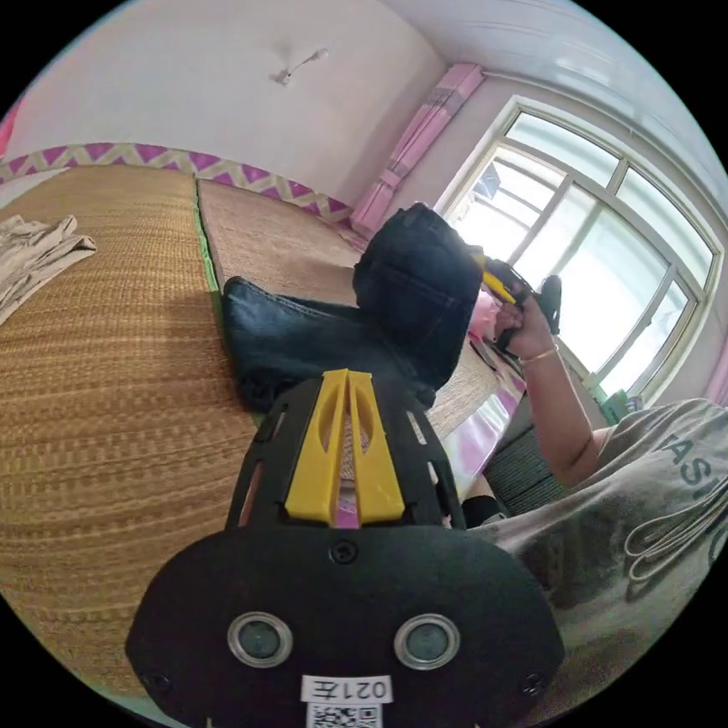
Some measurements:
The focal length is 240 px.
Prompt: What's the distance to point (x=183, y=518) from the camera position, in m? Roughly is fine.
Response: about 0.15m

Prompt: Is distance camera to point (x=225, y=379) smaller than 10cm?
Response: nope

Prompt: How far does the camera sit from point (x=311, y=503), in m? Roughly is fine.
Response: about 0.06m

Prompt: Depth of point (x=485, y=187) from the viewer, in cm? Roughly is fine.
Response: about 180cm

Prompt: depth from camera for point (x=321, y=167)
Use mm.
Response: about 1841mm

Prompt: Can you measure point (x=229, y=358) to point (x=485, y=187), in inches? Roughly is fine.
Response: about 106in

